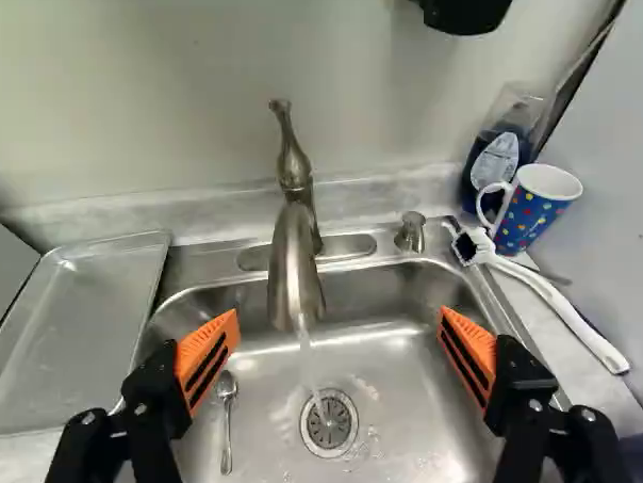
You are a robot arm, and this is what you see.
Query: what depth is the faucet located at (294, 256) at
No need to be exact.
Result: It's roughly 0.22 metres from the lens.
Query: what depth is the spoon located at (227, 416) at
No need to be exact.
Result: It's roughly 0.48 metres from the lens.
Query: what depth is the white-handled brush located at (559, 310) at
No need to be exact.
Result: It's roughly 0.35 metres from the lens.
